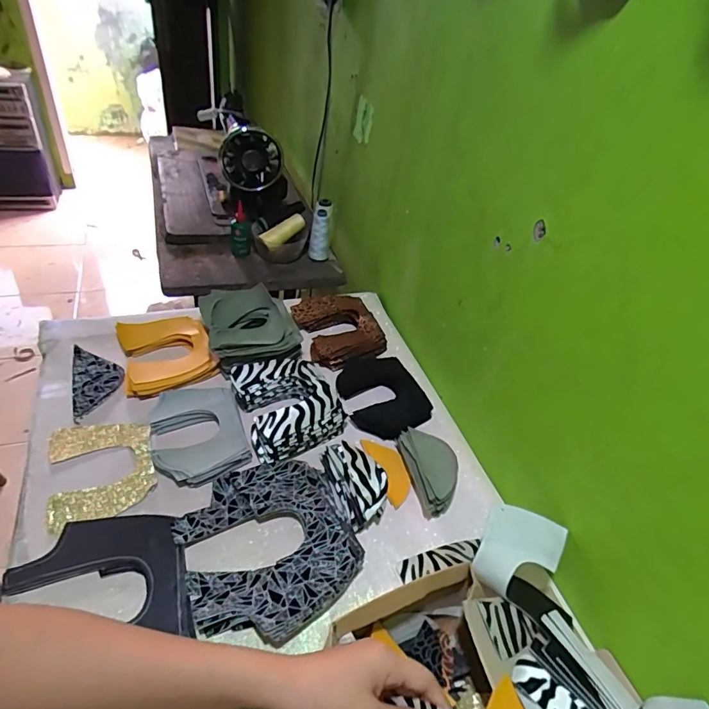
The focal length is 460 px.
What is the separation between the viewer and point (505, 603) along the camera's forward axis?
1.634 ft

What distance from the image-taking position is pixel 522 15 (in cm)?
51.5

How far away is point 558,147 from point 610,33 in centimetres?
10.4

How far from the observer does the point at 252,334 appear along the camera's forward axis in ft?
2.50

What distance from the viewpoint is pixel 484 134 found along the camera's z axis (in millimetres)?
600

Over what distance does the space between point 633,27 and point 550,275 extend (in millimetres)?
232

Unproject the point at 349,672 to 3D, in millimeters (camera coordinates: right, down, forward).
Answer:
(-3, 219, 319)

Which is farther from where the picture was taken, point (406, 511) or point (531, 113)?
point (406, 511)

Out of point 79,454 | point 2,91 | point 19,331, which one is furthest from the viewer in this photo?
point 2,91

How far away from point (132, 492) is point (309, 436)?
0.24m

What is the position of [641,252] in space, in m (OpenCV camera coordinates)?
(0.265, -0.094, 0.427)

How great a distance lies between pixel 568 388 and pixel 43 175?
264.2 cm

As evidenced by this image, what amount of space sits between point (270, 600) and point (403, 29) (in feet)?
2.85

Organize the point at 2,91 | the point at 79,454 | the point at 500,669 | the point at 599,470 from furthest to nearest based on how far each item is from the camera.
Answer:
1. the point at 2,91
2. the point at 79,454
3. the point at 599,470
4. the point at 500,669

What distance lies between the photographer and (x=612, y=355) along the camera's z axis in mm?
462

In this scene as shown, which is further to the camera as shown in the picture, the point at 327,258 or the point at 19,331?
the point at 19,331

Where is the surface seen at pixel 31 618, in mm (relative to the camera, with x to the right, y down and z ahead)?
(-208, 169, 297)

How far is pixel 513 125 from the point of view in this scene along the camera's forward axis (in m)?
0.55

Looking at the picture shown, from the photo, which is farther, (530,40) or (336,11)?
(336,11)

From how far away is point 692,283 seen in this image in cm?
39.5

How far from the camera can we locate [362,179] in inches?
40.62

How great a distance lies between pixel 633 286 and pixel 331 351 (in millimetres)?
480

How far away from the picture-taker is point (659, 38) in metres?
0.38
